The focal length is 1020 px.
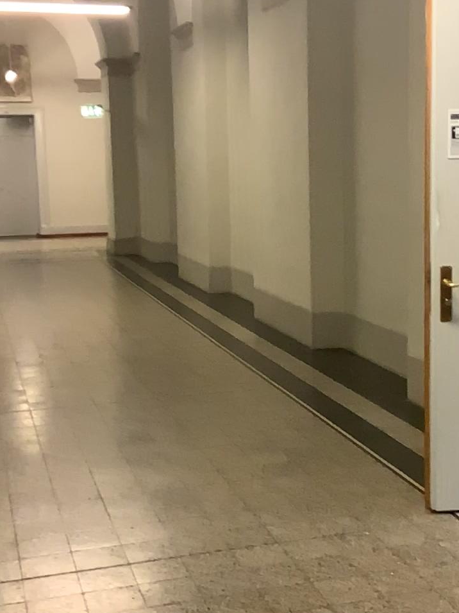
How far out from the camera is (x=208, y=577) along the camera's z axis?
381 centimetres

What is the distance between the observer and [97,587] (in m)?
3.74

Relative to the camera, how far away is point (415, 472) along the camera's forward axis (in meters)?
4.88

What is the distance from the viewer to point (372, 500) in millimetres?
4582
